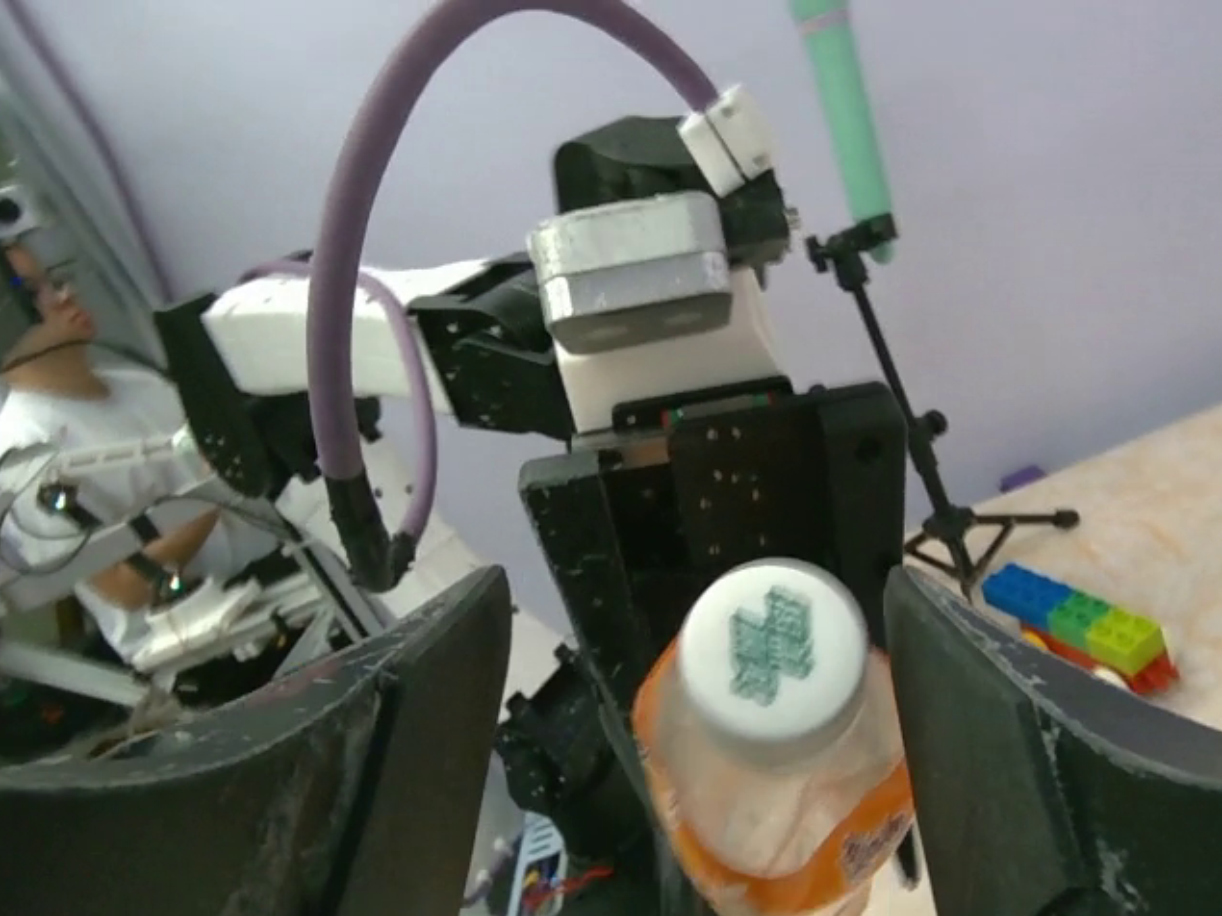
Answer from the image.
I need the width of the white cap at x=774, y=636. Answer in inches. That'd be about 1.2 inches.
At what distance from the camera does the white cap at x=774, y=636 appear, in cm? Roughly 12.8 centimeters.
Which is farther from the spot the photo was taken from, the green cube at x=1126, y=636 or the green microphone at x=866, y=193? That's the green microphone.
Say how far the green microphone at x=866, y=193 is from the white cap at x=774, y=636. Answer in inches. I'd say 20.9 inches.
